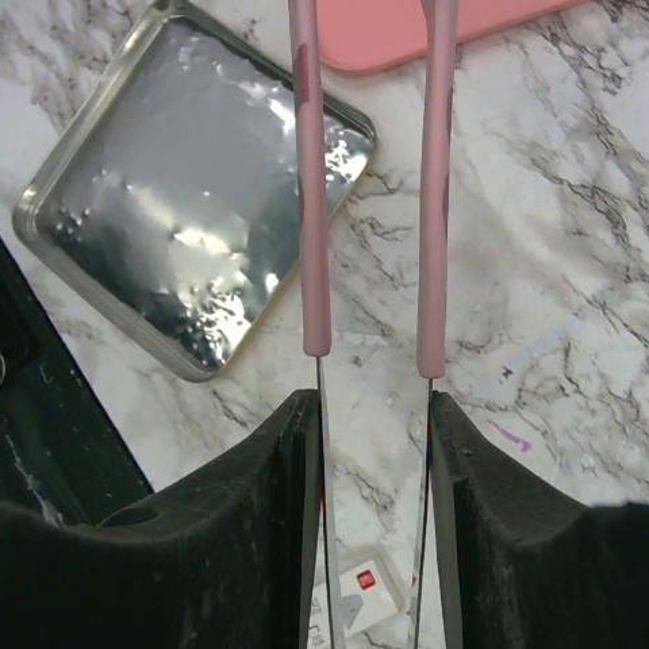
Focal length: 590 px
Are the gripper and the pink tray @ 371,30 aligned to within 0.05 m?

Yes.

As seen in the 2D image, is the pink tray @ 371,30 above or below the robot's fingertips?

Above.

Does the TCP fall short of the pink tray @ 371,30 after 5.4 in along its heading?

Yes.

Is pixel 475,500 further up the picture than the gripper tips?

No.

